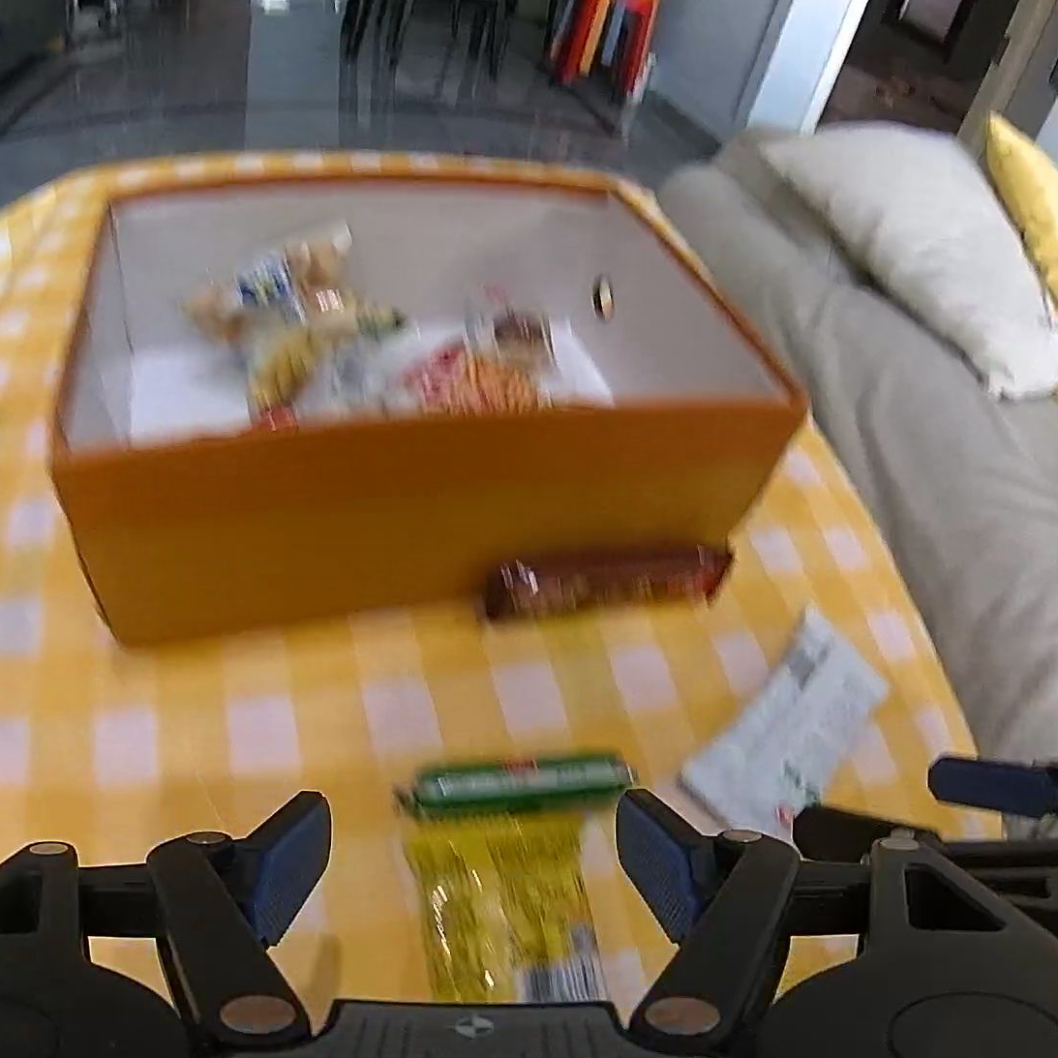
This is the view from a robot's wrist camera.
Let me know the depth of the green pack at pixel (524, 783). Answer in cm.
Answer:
26.2
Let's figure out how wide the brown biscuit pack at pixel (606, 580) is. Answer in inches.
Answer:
1.1
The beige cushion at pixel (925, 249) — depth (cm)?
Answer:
57.8
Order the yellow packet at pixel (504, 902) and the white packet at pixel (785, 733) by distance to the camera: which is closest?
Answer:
yellow packet
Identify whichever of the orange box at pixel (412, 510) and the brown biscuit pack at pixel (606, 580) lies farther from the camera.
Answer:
brown biscuit pack
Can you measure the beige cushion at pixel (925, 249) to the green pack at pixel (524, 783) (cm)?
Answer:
72.8
